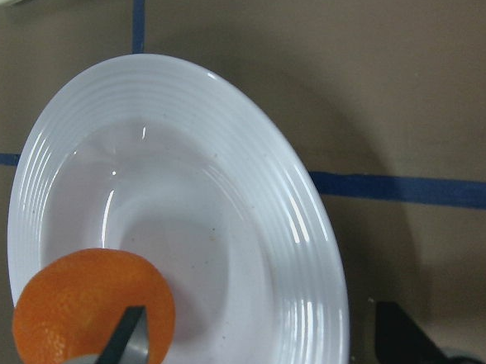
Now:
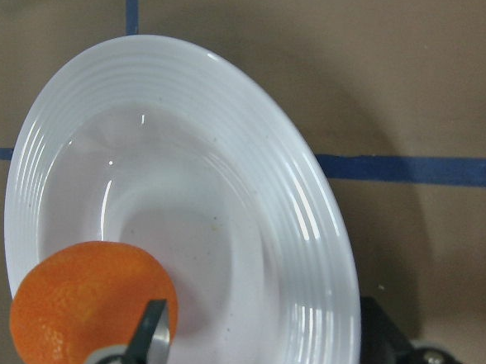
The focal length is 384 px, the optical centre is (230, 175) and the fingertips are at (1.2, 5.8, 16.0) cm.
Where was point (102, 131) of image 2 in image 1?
[106, 143]
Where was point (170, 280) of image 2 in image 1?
[169, 288]
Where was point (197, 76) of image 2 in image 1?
[198, 94]
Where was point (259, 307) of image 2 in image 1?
[254, 314]
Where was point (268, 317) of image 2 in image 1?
[263, 325]
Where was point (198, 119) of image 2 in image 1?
[199, 135]
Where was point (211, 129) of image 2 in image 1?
[211, 145]
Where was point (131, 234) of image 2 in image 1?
[132, 242]
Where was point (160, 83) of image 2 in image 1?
[163, 100]
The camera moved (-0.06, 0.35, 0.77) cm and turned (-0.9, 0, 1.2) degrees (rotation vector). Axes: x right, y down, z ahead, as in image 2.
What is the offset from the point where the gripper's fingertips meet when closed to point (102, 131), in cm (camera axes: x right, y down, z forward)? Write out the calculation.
Same point in image 1: (106, 143)
Lens distortion: small
Without the rotation = (106, 143) rotated by (0.9, 0, -1.2) degrees = (105, 140)
Shift in y = 140 − 131 = 9 px, too small to triangulate
Estimated depth ≈ 20.4 cm
Right of the camera = (x − centre x) × depth ÷ focal length = (102 − 230) × 20.4 ÷ 384 = -6.8 cm
Down from the camera = (y − centre y) × depth ÷ focal length = (131 − 175) × 20.4 ÷ 384 = -2.3 cm
Offset = (right, down, depth) − fingertips = (-6.8, -2.3, 20.4) − (1.2, 5.8, 16.0) = (-8.0, -8.1, 4.4) cm
If I closed now, would that point be between the fingertips? no
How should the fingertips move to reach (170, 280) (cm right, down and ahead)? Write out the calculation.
Same point in image 1: (169, 288)
Lens distortion: small
Without the rotation = (169, 288) rotated by (0.9, 0, -1.2) degrees = (172, 283)
Shift in y = 283 − 280 = 3 px, too small to triangulate
Estimated depth ≈ 19.8 cm
Right of the camera = (x − centre x) × depth ÷ focal length = (170 − 230) × 19.8 ÷ 384 = -3.1 cm
Down from the camera = (y − centre y) × depth ÷ focal length = (280 − 175) × 19.8 ÷ 384 = 5.4 cm
Offset = (right, down, depth) − fingertips = (-3.1, 5.4, 19.8) − (1.2, 5.8, 16.0) = (-4.3, -0.4, 3.8) cm
If I closed now, would that point be between the fingertips? no
